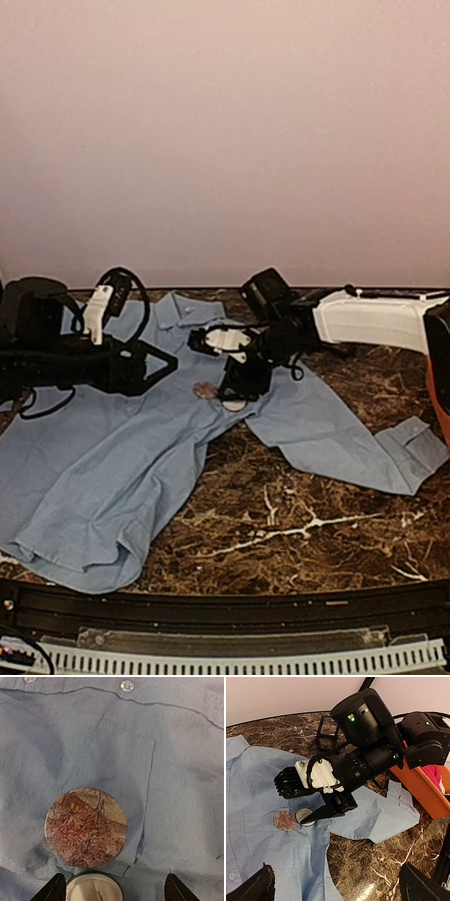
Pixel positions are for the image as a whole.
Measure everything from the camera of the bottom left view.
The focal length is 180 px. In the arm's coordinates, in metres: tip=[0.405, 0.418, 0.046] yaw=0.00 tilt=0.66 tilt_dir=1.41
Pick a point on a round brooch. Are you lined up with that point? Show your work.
Round brooch: pixel (86, 827)
Going straight down, the gripper lands at: (112, 876)
Offset right in the image ≈ -0.016 m
Offset up in the image ≈ 0.033 m
Image right, in the arm's axes = (cos(yaw), sin(yaw)) = (cos(0.00), sin(0.00)) = (1.000, 0.000)
Image up, in the arm's axes = (-sin(yaw), cos(yaw)) = (0.000, 1.000)
Move = offset right × image right + offset up × image up = -0.016 × (1.000, 0.000) + 0.033 × (0.000, 1.000) = (-0.016, 0.033) m
Goal = tip + move = (0.405, 0.418) + (-0.016, 0.033) = (0.389, 0.451) m
Distance to move = √((-0.016)² + 0.033²) = 0.037 m
Lined up (within 0.02 m)? 0.037 ≥ 0.02, so no
